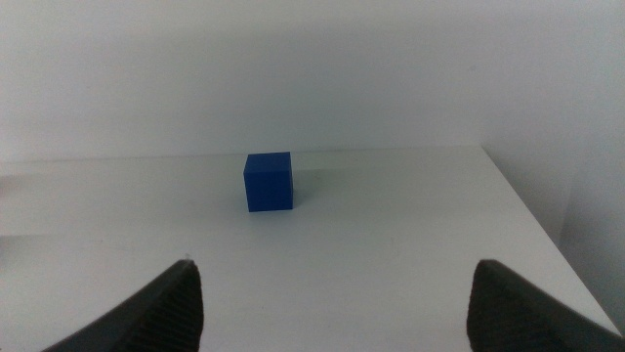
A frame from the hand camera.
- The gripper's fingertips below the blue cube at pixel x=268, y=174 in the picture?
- Yes.
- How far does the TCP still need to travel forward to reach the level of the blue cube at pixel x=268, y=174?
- 0.353 metres.
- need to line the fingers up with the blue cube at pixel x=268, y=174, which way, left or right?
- Left.
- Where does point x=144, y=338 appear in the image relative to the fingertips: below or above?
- Below.
